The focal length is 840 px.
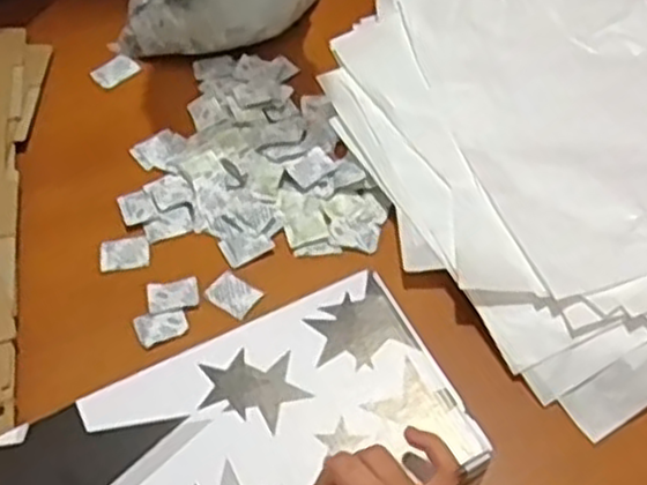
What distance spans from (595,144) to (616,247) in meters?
0.112

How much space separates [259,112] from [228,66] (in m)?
0.078

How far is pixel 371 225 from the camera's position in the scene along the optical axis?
2.299 feet

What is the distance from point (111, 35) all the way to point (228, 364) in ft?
1.481

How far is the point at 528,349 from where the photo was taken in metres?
0.617

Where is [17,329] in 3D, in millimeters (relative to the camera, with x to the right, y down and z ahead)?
(-235, 67, 642)

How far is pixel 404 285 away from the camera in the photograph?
0.662 meters

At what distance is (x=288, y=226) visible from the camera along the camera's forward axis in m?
0.697

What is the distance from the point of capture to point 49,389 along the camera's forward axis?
24.23 inches

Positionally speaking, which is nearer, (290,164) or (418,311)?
(418,311)

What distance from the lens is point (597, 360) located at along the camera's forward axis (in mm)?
606

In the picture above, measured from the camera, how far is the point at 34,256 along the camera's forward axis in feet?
2.233

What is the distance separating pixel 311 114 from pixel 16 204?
0.271m

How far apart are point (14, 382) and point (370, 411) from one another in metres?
0.281

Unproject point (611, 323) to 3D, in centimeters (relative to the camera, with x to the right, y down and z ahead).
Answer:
(21.0, 5.9, 60.9)

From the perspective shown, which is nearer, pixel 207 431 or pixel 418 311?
pixel 207 431

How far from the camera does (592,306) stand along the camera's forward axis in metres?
0.610

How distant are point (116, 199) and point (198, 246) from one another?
9.1 centimetres

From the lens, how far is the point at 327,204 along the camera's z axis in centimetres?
71.0

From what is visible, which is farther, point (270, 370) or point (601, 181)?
point (601, 181)

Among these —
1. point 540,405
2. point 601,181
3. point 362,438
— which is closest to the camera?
point 362,438

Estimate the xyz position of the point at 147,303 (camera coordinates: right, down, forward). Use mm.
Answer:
(-140, 48, 662)

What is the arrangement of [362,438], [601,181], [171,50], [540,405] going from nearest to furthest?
[362,438]
[540,405]
[601,181]
[171,50]
